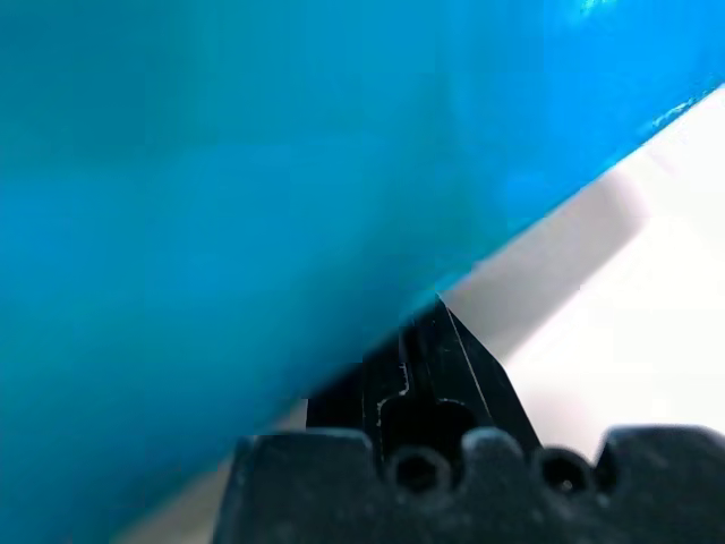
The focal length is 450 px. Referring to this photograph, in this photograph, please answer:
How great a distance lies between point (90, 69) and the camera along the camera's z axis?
67 millimetres

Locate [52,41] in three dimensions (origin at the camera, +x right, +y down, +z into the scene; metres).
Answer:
(-0.046, -0.035, 0.067)

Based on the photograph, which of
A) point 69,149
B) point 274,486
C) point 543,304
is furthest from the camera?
point 543,304

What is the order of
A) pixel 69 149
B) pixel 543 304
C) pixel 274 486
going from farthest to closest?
pixel 543 304 > pixel 69 149 > pixel 274 486

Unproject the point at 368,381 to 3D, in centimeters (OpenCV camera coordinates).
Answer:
(0.2, 1.6, 6.4)

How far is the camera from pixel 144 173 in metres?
0.068

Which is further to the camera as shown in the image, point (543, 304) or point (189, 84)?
point (543, 304)

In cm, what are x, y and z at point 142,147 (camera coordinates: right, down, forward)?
(-3.3, -1.9, 6.8)

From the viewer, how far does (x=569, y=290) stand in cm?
13.1

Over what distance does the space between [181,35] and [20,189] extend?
0.035 m

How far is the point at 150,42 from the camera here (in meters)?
0.065

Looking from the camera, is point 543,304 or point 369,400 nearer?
point 369,400

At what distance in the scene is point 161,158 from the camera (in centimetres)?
6.8

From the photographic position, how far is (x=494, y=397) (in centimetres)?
6.4

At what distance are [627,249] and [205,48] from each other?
139mm

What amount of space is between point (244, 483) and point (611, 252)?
0.137 metres

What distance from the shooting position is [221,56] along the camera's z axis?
0.065m

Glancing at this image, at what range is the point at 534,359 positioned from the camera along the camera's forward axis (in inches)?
4.61

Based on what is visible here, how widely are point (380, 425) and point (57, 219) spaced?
0.193 feet

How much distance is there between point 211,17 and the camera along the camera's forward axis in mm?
64
